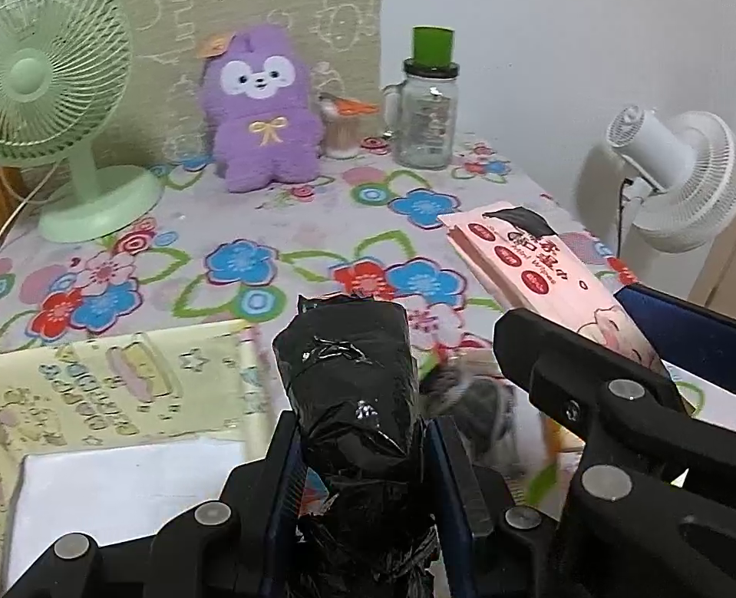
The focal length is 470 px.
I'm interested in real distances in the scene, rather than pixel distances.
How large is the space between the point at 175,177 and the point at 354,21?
13.26 inches

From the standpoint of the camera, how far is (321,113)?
1.980 ft

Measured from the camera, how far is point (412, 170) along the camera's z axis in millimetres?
612

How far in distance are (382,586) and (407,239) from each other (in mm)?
416

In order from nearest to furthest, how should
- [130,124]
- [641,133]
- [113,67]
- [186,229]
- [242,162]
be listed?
[113,67] → [186,229] → [242,162] → [130,124] → [641,133]

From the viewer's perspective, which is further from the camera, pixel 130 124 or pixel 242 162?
pixel 130 124

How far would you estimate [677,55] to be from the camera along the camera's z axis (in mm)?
752

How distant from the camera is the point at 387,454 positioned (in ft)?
0.297

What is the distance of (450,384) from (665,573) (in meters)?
0.254

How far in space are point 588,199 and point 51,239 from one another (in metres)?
0.990

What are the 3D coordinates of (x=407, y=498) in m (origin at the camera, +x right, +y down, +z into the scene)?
(0.008, 0.040, 0.089)

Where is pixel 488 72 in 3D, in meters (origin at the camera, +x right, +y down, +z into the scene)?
(0.199, -0.373, 0.697)

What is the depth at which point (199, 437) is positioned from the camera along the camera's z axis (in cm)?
27.3

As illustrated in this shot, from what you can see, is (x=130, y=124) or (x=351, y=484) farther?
(x=130, y=124)

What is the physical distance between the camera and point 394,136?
614 mm

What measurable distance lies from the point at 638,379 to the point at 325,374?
0.067 meters

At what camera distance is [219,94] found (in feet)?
1.717

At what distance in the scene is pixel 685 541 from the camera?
0.042m

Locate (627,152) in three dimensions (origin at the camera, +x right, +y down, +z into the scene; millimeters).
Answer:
(448, -253, 699)

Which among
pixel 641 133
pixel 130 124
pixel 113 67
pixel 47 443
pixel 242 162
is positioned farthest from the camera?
pixel 641 133

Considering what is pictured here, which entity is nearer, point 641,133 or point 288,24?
point 288,24

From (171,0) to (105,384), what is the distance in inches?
20.74

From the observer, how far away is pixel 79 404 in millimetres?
234
